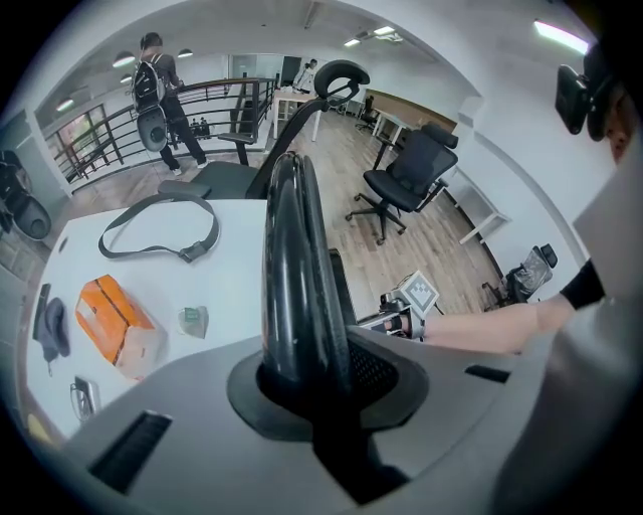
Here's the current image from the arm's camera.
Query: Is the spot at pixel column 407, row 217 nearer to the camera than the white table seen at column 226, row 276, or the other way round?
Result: The white table seen at column 226, row 276
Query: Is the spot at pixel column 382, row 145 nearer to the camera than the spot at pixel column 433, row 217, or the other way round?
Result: The spot at pixel column 382, row 145
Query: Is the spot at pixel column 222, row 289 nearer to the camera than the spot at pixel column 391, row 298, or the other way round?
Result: The spot at pixel column 222, row 289
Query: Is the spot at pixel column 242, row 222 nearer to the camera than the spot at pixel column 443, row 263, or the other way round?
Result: The spot at pixel column 242, row 222
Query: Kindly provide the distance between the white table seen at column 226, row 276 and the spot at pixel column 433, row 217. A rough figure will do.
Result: About 263 centimeters
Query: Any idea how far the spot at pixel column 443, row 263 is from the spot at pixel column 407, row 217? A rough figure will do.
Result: About 72 centimeters
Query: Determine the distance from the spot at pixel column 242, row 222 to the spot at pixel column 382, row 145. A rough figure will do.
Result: About 135 centimeters
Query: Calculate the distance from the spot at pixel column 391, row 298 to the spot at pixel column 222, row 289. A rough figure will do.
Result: About 31 centimeters
